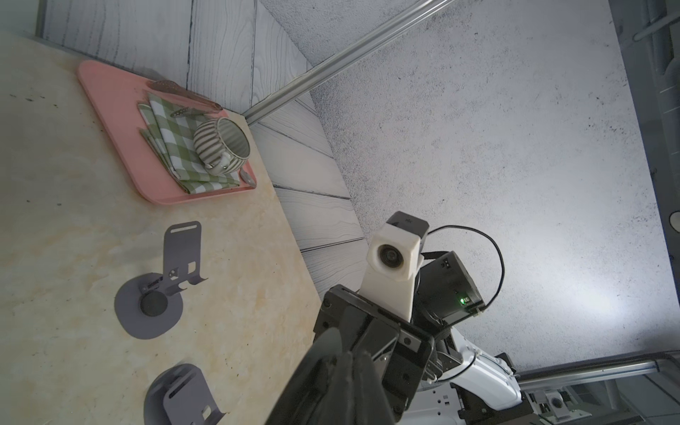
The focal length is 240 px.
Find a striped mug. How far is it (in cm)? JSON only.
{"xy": [220, 140], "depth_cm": 45.8}
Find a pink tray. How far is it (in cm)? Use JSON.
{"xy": [117, 89], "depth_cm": 37.6}
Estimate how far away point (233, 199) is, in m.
0.568
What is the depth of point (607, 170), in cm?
57.4
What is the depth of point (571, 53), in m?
0.547
